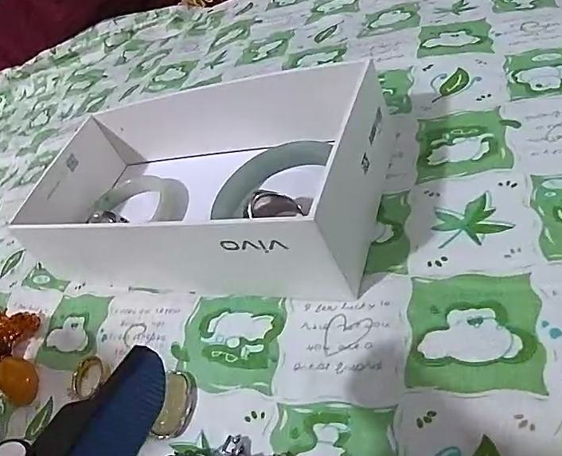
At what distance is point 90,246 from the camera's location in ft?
0.696

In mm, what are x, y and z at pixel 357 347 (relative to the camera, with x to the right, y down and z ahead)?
(26, 41, 162)

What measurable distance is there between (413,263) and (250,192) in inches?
3.61

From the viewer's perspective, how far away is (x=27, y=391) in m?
0.208

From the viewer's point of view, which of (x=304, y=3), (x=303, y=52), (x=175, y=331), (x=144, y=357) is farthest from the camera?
(x=304, y=3)

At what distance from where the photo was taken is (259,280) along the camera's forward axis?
0.186m

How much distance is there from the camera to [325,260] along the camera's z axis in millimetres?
163

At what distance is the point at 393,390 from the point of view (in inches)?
5.75

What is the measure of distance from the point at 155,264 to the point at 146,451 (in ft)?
0.252

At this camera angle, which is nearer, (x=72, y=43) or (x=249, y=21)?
(x=249, y=21)

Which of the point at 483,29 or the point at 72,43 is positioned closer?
the point at 483,29

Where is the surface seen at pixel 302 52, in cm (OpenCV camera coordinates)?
(1.2, -12.0, 31.8)

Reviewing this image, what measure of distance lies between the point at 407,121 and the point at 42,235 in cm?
19.1

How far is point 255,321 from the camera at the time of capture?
7.40 inches

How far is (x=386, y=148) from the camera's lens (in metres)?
0.215

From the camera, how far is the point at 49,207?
0.856ft

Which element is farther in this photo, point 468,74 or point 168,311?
point 468,74

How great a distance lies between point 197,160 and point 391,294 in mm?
158

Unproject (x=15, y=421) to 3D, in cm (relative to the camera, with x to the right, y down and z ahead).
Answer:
(-13.5, 9.4, 20.3)

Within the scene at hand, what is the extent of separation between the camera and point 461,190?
0.618 feet

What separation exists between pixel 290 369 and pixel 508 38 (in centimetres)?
21.8

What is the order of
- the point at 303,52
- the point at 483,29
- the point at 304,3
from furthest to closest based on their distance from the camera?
the point at 304,3, the point at 303,52, the point at 483,29

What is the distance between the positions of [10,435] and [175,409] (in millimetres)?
103
